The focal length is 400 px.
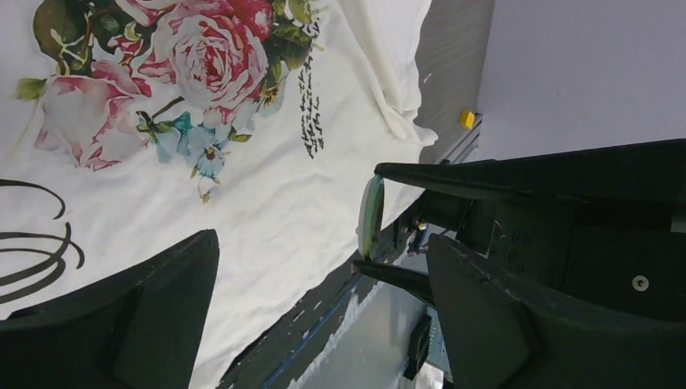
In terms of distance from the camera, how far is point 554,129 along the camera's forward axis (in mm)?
779

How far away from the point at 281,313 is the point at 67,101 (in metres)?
0.264

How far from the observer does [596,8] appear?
652 mm

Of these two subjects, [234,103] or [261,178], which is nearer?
[234,103]

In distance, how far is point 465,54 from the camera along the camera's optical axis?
2.106 feet

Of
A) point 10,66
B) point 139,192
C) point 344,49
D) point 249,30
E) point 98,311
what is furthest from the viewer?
point 344,49

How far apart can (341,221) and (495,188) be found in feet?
0.862

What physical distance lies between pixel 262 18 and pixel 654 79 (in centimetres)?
69.4

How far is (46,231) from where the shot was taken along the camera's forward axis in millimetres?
177

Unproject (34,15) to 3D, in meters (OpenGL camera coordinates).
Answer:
(-0.121, 0.070, -0.149)

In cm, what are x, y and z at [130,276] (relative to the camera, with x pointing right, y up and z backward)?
(-5.0, -1.9, -9.3)

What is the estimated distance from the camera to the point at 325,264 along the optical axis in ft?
1.392

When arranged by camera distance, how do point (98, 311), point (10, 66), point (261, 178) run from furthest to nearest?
point (261, 178)
point (10, 66)
point (98, 311)

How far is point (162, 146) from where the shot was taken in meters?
0.215

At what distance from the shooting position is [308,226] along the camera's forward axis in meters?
0.373

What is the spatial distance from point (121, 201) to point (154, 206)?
2.1cm

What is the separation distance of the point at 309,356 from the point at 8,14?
1.358 feet

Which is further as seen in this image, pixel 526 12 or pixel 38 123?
pixel 526 12

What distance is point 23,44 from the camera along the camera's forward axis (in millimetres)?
149

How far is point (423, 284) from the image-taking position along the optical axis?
0.176 meters

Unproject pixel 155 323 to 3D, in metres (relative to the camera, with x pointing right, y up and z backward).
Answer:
(-0.042, -0.029, -0.089)

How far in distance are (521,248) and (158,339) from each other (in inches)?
6.83

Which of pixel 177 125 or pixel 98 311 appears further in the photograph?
pixel 177 125
